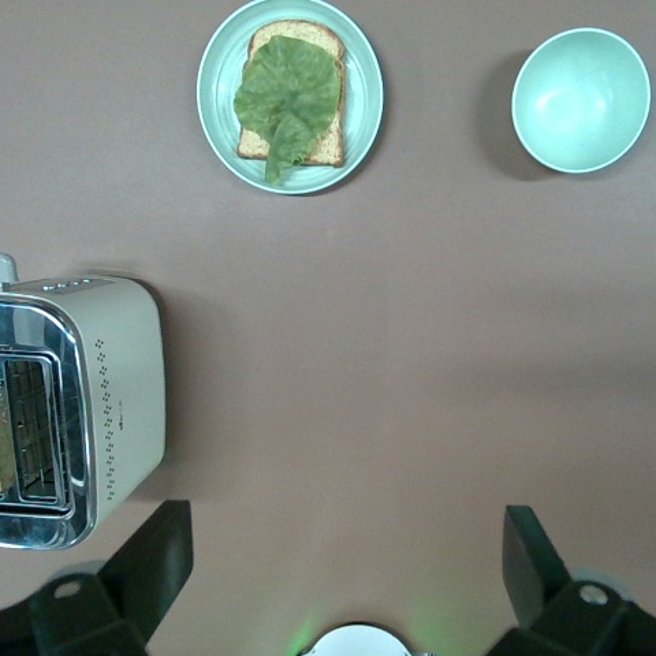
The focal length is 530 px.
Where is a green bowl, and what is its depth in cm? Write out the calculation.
Pixel: (582, 89)
Endpoints: (533, 52), (629, 148)
Apparent size = √((629 - 533)² + (148 - 52)²) = 136 px
Actual size ≈ 13.6 cm
Depth = focal length × actual size / apparent size = 530 × 13.6 / 136 = 53.0 cm
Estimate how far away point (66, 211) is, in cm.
61.6
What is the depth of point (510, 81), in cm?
56.7
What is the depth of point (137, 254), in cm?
62.4
